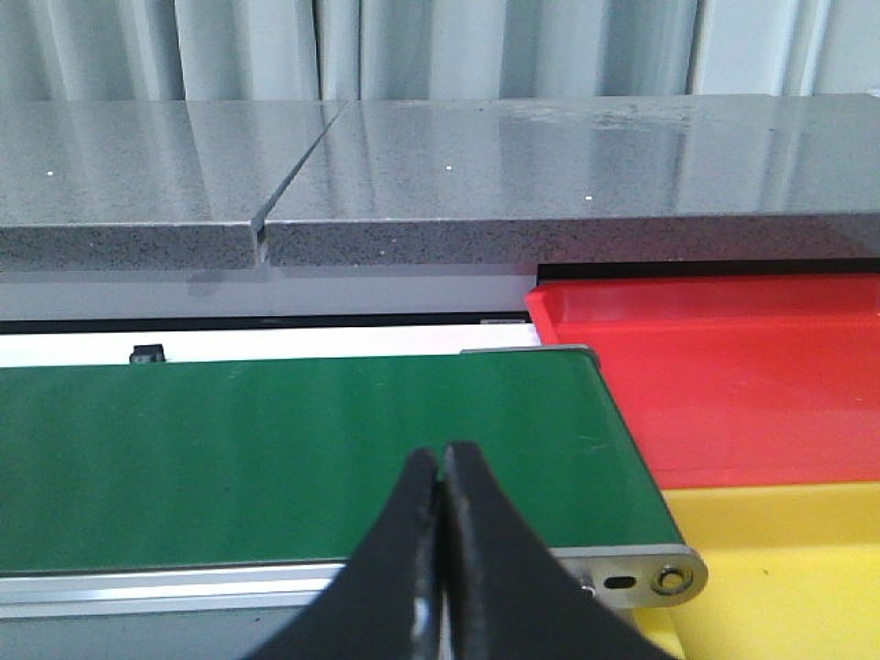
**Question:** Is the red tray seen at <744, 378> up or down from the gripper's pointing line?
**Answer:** down

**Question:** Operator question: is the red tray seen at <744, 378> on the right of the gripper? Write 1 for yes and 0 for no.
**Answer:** 1

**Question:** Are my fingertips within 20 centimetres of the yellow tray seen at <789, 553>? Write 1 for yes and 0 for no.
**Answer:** 0

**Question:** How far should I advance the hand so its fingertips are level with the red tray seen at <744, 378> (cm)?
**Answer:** 34.2

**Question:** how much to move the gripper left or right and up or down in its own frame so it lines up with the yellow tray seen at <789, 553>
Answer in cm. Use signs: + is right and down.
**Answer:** 17.0, 15.8

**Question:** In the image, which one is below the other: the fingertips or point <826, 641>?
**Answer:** point <826, 641>

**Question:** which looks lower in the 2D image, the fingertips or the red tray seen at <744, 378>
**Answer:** the fingertips

